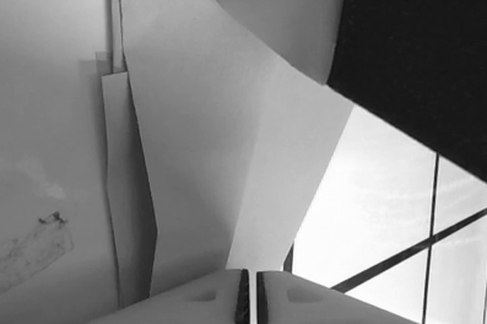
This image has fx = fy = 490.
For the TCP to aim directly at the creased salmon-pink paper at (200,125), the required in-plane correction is 0.4 inches to the left and 1.2 inches up.
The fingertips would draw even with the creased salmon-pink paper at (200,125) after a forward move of 0.5 inches.
